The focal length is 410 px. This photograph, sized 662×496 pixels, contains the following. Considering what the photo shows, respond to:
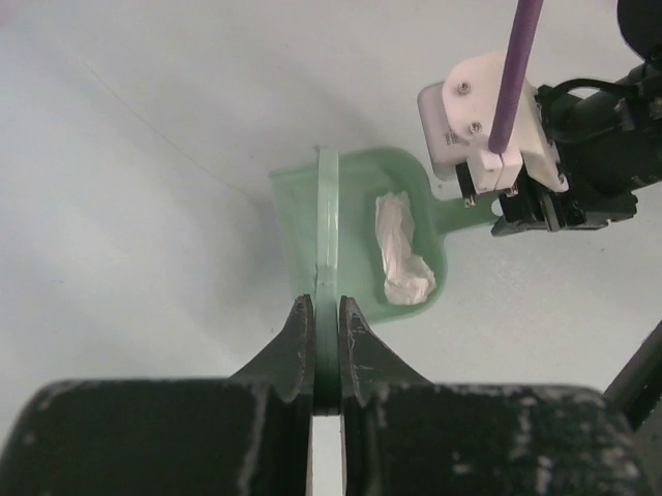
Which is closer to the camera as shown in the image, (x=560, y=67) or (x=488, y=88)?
(x=488, y=88)

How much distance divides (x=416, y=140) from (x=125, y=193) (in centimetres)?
29.6

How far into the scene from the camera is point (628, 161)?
0.640 ft

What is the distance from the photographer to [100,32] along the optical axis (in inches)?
16.72

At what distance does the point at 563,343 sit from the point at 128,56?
20.64 inches

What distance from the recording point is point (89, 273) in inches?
15.56

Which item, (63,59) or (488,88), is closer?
(488,88)

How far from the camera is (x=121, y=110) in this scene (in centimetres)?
41.5

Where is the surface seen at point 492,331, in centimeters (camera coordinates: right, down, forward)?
(15.4, 7.8, 38.8)

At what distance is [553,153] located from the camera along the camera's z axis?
0.197 m

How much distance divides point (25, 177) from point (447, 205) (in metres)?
0.409

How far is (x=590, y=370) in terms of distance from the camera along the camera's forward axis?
1.259 ft

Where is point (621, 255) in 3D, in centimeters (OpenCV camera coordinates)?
(28.5, 0.6, 39.6)

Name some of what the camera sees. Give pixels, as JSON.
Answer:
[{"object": "green scraper", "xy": [327, 217]}]

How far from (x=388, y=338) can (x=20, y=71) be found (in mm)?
463

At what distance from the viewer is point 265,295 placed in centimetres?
39.3

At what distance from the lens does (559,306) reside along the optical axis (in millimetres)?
391

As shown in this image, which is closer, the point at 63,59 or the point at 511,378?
the point at 511,378
